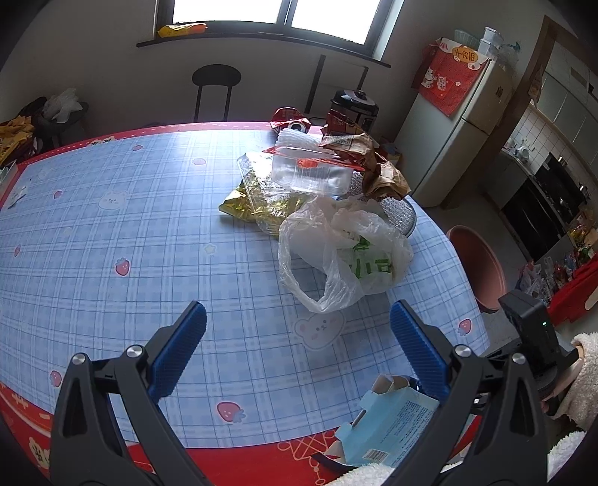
What's the distance to the plastic bag at 336,254 from the camera position? Roughly is fine. Spell it out.
Twenty-seven centimetres.

Say the depth of point 460,217. Roughly is fine. Spell it out.
One hundred ninety centimetres.

Estimate the real-world distance between point 255,289 and the plastic bag at 336,254. Roughly is fine. Spell it out.
Eleven centimetres.

depth of point 184,412
Roughly is fine. Spell it out.
Seventeen centimetres.

I need to know which is nearer the camera, point 495,232 or point 388,154.
Point 388,154.

